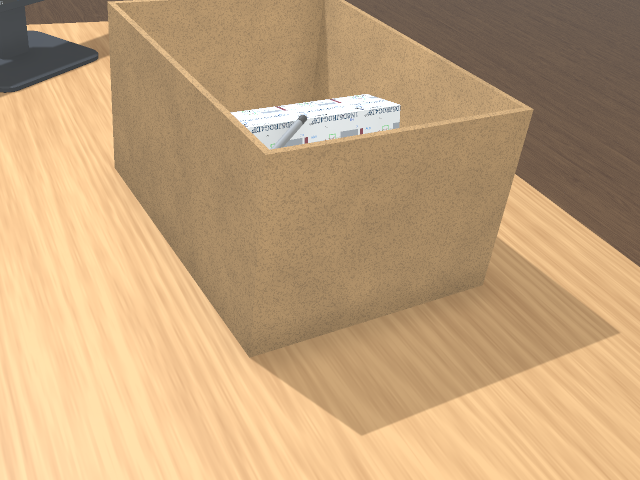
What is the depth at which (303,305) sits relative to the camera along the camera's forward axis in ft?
2.395

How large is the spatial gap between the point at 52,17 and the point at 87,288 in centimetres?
365.2

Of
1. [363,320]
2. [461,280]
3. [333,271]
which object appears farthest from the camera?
[461,280]

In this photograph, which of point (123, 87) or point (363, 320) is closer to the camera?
point (363, 320)

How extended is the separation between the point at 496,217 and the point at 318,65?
0.387 m

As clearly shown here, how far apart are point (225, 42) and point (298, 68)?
4.87 inches

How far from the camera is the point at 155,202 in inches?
34.73

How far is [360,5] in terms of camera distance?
4832 millimetres

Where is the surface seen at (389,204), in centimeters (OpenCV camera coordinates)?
(6.6, -3.4, 71.7)

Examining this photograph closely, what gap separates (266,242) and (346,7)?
44.9cm

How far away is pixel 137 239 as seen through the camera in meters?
0.873

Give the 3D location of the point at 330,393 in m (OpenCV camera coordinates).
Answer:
(0.010, 0.142, 0.702)

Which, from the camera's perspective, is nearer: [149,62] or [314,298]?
[314,298]

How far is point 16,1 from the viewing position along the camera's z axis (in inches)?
47.37

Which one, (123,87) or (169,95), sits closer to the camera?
(169,95)

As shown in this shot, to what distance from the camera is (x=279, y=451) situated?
639mm

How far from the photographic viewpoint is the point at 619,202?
9.817ft

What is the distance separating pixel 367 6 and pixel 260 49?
13.222 feet

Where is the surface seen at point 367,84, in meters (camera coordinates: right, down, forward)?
(0.061, -0.200, 0.976)

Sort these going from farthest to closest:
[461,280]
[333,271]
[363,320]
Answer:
[461,280], [363,320], [333,271]

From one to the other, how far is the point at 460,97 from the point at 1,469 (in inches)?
22.68

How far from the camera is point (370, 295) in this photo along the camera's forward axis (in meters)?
0.776

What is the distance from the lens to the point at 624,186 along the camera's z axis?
10.217 ft
